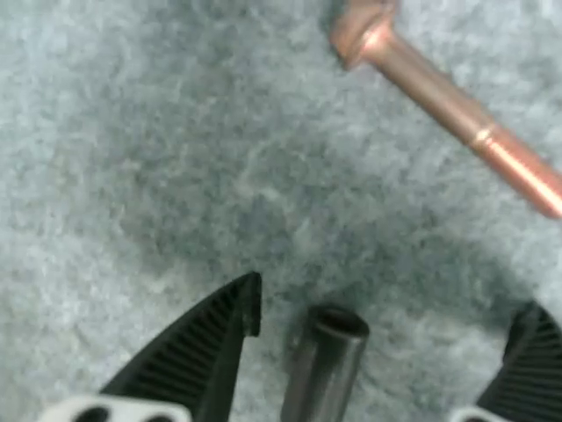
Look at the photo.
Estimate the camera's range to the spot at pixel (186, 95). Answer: 10.7 cm.
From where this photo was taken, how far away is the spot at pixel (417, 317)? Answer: 10.2 cm.
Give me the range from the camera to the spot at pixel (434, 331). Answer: 10.1 cm.
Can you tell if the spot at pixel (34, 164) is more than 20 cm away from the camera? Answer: No.
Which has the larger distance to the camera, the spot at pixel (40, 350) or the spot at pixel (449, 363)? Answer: The spot at pixel (40, 350).
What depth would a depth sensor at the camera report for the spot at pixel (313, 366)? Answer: 10.1 cm.
